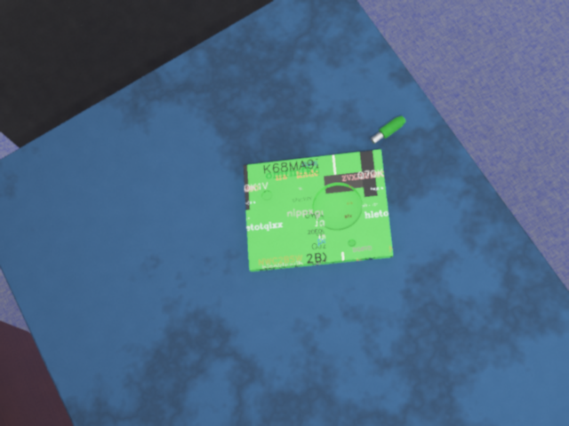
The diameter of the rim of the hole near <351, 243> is 0.8cm.
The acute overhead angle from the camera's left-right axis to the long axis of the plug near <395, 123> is 35 deg.
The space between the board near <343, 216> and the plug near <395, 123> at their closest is 0.9cm.
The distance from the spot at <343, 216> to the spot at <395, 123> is 11.8cm.
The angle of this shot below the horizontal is 71 deg.
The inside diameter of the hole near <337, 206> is 5.4cm.
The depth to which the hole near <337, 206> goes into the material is 0.7cm.
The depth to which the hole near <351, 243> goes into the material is 0.4cm.
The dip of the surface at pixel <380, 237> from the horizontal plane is 0 deg.
